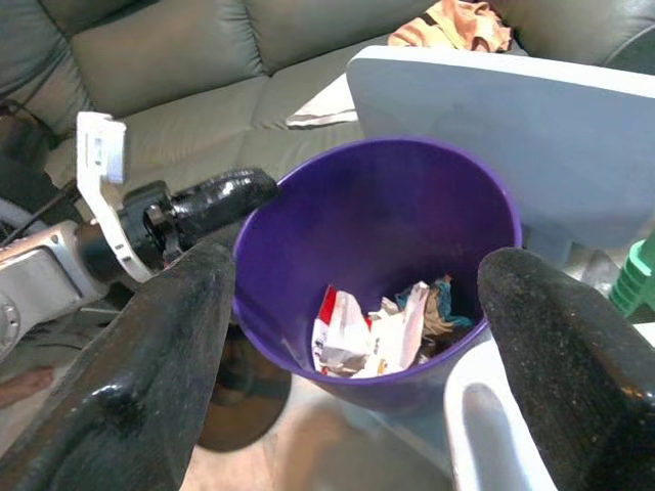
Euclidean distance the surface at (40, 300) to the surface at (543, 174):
463 mm
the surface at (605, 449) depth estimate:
60 mm
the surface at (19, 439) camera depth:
52 mm
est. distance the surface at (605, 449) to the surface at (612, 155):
401 mm
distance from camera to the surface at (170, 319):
66 mm
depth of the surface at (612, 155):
377 mm
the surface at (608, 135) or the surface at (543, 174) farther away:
the surface at (543, 174)
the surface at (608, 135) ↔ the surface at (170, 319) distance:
424 mm
